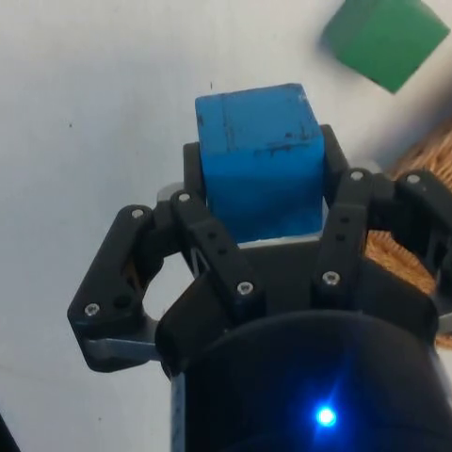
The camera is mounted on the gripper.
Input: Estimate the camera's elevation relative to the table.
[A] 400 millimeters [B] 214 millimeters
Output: A
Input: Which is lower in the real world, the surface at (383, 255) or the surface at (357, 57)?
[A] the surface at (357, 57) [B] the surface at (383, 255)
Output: B
